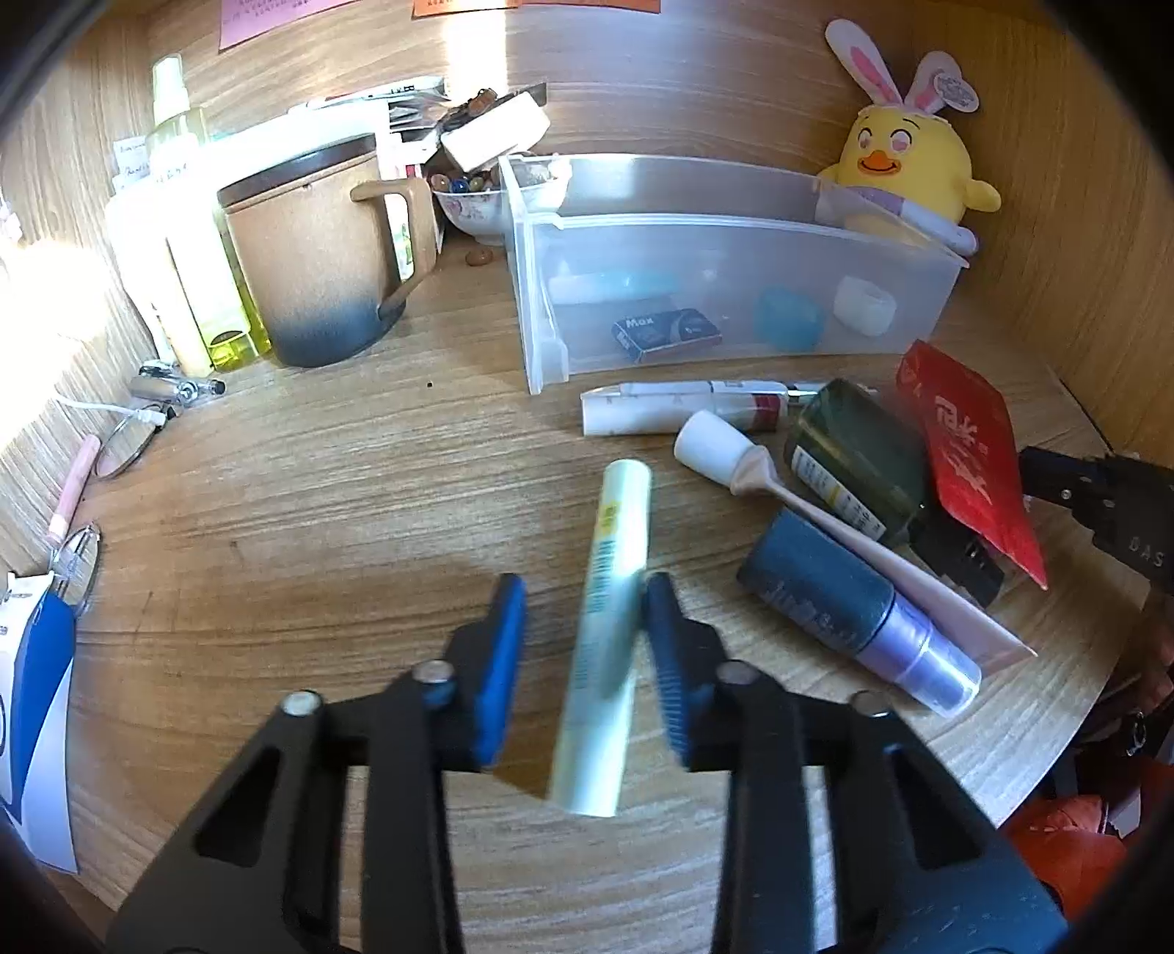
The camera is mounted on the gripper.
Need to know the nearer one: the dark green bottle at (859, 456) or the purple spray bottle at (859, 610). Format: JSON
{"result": "purple spray bottle"}

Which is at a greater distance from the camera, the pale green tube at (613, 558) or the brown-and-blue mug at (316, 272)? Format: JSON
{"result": "brown-and-blue mug"}

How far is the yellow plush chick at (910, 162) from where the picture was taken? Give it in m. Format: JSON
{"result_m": 0.247}

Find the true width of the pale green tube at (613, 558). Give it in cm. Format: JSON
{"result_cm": 1.5}

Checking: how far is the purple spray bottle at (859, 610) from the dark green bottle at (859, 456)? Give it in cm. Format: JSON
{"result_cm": 5.2}

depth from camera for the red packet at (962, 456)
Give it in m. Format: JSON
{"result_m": 0.113}

